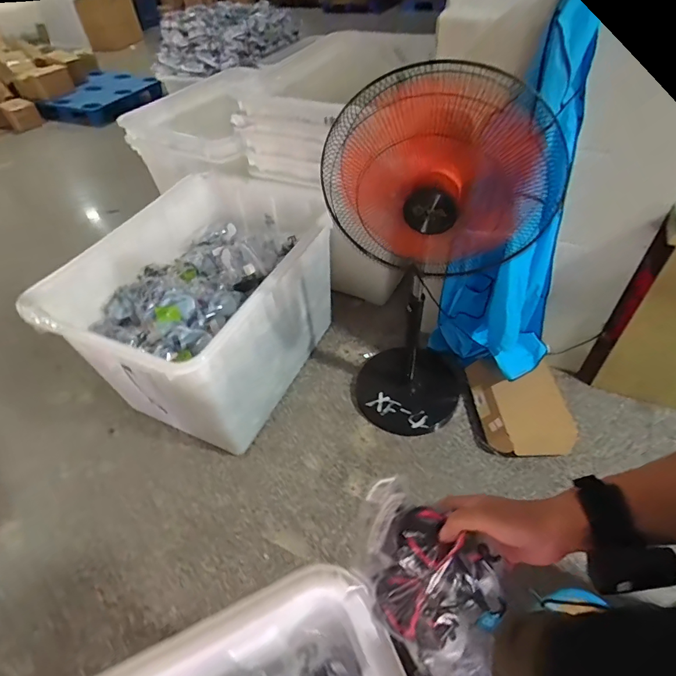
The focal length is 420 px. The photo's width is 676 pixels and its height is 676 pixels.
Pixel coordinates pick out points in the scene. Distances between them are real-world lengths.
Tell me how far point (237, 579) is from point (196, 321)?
85.1cm

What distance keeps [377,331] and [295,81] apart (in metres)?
1.113

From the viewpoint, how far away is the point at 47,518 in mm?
1512

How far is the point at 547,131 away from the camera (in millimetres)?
800

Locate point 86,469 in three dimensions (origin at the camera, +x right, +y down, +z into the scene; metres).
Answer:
(-0.990, 0.516, 1.648)

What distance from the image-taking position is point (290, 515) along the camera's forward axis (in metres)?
1.483

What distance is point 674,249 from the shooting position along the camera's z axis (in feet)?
4.353

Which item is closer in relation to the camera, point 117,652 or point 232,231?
point 117,652

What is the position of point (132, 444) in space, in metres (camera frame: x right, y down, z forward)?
(-0.845, 0.438, 1.725)

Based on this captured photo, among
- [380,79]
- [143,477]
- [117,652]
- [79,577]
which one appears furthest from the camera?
[143,477]

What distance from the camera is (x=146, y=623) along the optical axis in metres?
1.282

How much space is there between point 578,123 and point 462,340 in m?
0.800

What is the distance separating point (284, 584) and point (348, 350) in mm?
1303

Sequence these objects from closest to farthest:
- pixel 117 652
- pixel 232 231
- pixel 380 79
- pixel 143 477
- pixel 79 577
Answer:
pixel 380 79 < pixel 117 652 < pixel 79 577 < pixel 143 477 < pixel 232 231

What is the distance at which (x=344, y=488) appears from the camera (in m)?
1.549

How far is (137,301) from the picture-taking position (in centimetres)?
152.3

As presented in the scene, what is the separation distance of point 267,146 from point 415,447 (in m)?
1.324

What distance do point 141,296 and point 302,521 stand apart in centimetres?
98.3

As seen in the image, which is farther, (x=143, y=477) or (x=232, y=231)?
(x=232, y=231)

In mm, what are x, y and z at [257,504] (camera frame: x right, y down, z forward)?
(-293, 605, 1524)

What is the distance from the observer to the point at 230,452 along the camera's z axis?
65.20 inches

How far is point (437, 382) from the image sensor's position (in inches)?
71.99
